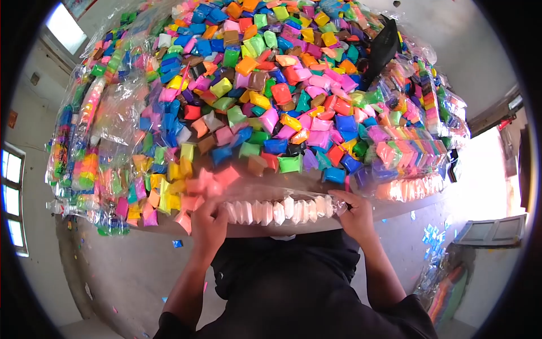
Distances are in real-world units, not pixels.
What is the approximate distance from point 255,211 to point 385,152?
1.088 feet

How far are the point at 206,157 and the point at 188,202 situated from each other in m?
0.134

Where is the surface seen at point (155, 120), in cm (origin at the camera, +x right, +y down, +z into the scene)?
(-34.0, -14.8, 43.5)

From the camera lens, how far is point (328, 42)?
0.411m

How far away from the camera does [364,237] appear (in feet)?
1.023

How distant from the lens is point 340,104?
43.5 cm

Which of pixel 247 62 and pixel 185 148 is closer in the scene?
pixel 247 62

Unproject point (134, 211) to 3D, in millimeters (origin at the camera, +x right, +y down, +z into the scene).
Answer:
(-415, 134, 414)

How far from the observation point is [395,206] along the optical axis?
980 millimetres

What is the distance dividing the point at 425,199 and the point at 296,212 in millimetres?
1430

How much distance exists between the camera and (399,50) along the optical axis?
42.4 cm

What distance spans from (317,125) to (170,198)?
1.455ft

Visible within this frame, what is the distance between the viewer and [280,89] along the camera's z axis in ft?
1.402

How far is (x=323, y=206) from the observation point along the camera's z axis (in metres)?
0.383

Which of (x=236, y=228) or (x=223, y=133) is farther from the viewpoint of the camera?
(x=223, y=133)

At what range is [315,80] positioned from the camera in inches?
16.69

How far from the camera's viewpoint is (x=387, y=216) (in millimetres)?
994

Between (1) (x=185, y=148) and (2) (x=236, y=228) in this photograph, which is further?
(1) (x=185, y=148)

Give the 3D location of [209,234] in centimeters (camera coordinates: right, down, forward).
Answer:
(-11.6, 13.2, 31.8)

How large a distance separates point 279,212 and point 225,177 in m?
0.164

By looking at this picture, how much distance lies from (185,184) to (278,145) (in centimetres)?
26.8
